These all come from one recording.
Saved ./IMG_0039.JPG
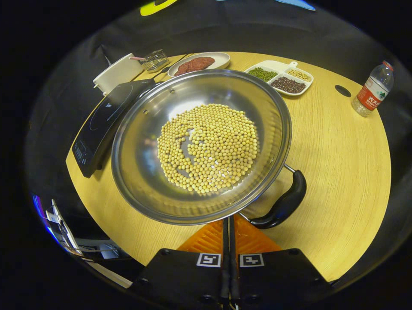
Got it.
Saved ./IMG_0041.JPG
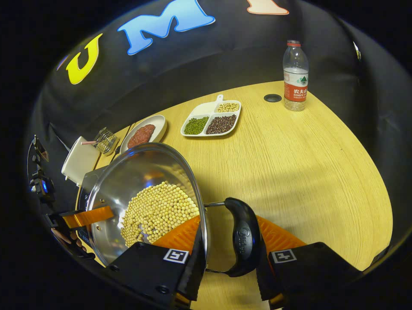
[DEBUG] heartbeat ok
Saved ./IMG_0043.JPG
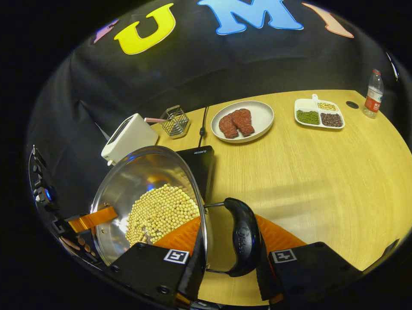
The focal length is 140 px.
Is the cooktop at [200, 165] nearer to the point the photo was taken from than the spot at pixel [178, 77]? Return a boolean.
True
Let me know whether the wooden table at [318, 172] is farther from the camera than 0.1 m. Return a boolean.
True
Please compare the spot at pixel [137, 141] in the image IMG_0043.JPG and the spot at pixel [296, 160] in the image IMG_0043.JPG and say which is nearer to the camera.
spot at pixel [296, 160] in the image IMG_0043.JPG
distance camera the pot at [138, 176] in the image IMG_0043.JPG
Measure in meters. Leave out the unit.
0.236
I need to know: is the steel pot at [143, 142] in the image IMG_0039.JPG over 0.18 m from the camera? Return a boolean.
True
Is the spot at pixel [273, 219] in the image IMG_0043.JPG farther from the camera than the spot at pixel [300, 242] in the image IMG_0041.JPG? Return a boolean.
True
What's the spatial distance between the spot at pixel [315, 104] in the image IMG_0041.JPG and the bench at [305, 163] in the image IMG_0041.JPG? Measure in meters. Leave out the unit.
0.235
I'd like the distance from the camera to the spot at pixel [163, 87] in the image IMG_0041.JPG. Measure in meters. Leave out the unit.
0.496
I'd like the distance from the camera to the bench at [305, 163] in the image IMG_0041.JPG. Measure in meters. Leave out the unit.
0.195
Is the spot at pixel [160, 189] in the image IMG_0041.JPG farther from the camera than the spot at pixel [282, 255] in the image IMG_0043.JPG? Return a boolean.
True
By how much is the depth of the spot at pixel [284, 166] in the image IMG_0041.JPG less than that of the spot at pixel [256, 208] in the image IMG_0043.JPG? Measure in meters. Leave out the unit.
0.037
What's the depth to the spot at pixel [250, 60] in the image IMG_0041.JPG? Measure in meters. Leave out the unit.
0.377
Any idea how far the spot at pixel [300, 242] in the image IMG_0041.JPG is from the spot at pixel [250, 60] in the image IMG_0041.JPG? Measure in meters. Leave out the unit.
0.574
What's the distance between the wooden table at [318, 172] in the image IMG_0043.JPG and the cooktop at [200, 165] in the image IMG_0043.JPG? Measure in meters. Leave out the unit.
0.272
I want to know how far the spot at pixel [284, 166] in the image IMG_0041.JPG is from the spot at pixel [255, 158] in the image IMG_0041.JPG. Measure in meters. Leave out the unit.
0.057
